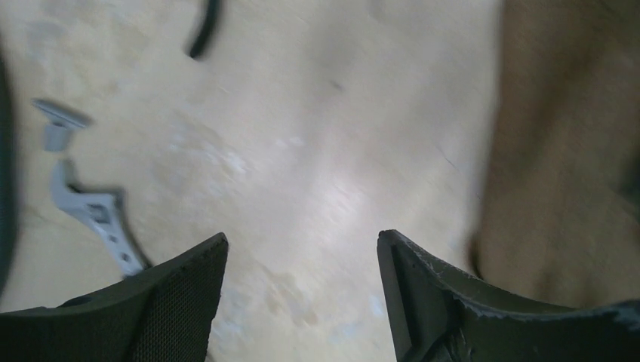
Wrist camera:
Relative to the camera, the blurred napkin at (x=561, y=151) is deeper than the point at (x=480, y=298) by 0.155 metres.
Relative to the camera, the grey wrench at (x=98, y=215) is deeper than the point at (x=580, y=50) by 0.084 metres.
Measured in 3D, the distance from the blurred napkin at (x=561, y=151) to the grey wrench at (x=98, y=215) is 0.388 metres.
